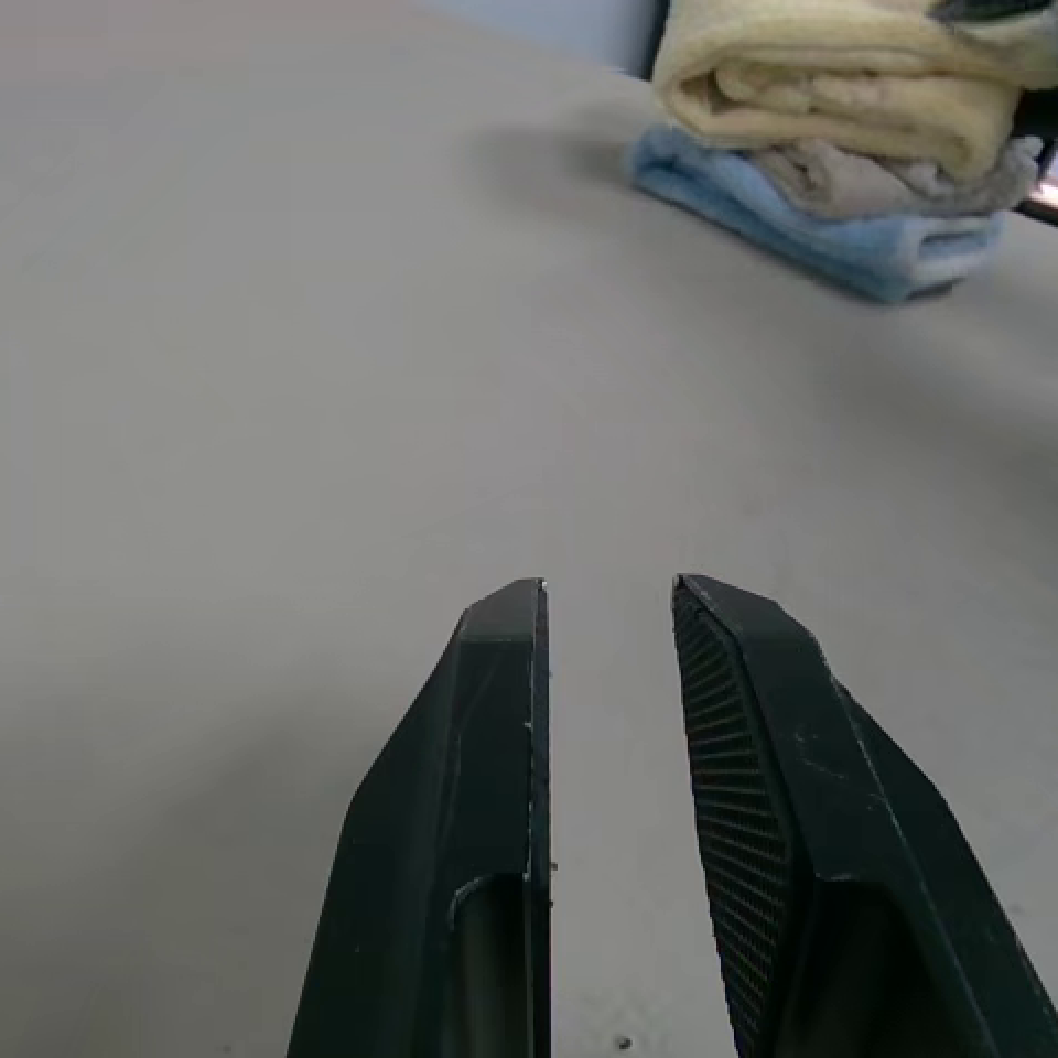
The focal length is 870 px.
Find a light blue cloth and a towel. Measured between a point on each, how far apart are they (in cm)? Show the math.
Light blue cloth: at (891, 258), depth ~ 36.8 cm
Towel: at (827, 181), depth ~ 37.8 cm
Difference in the image plane ~ 4.4 cm
Depth difference = 37.8 - 36.8 = 1.0 cm
Total distance = sqrt(difference in the image plane**2 + depth difference**2) = sqrt(4.4**2 + 1.0**2) = 4.5 cm
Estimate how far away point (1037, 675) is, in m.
0.213
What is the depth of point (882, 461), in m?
0.274
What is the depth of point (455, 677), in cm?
7.4
